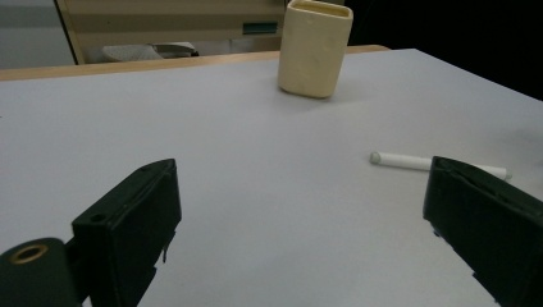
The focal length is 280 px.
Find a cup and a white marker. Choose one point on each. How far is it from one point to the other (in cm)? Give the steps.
Cup: pixel (318, 21), depth ≈ 32.4 cm
White marker: pixel (404, 161), depth ≈ 28.9 cm
Difference across the image ≈ 18.4 cm
Depth difference = 32.4 - 28.9 = 3.5 cm
Distance = sqrt(difference across the image^2 + depth difference^2) = sqrt(18.4^2 + 3.5^2) = 18.7 cm
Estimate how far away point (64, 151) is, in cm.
25.6
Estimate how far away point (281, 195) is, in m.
0.242
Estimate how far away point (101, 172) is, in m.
0.240
